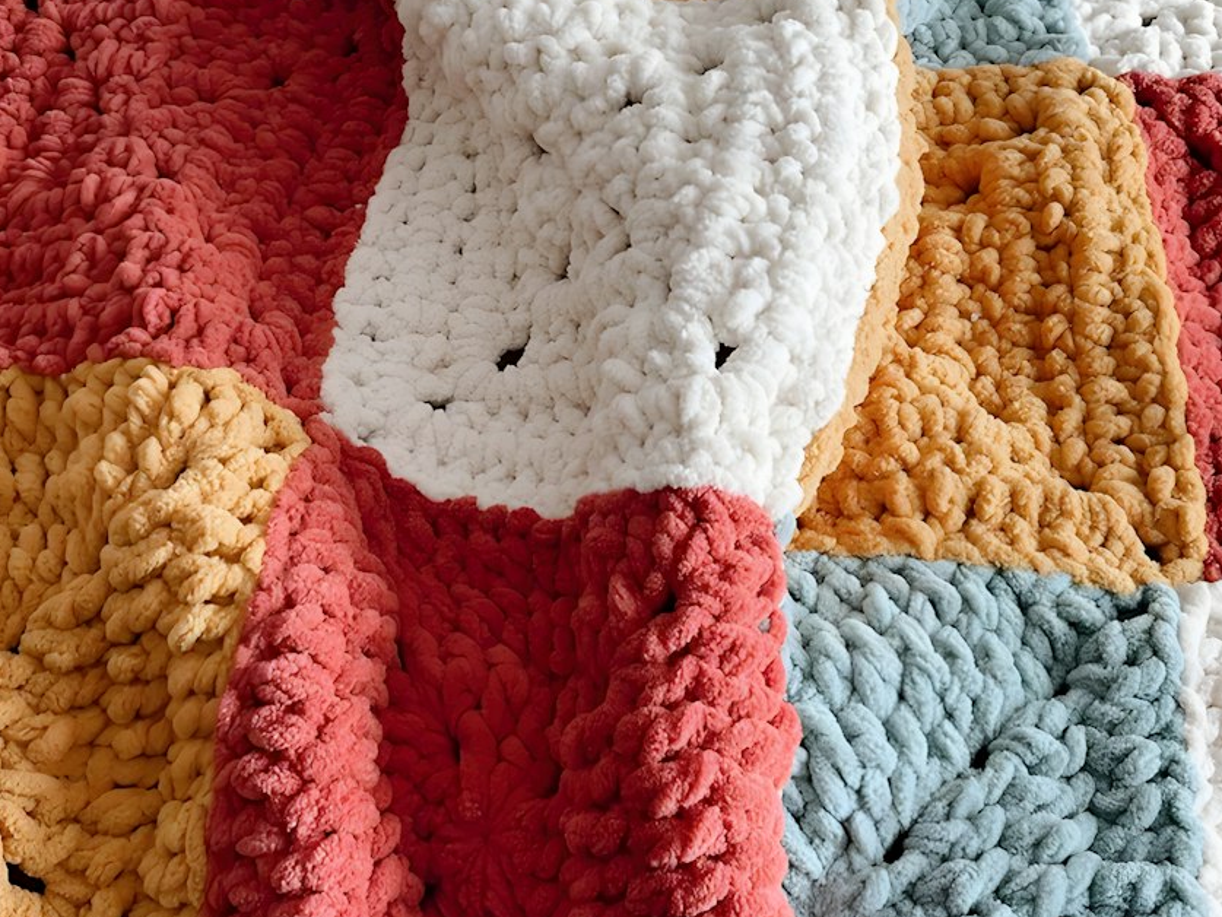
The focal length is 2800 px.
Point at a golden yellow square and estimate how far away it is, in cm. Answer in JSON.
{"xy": [1024, 348], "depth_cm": 87.4}
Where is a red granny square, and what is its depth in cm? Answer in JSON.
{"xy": [508, 872], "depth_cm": 74.8}
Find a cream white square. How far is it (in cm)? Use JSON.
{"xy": [619, 225], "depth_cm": 83.4}
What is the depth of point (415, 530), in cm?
81.7
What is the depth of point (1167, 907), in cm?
73.9
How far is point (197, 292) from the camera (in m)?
0.832
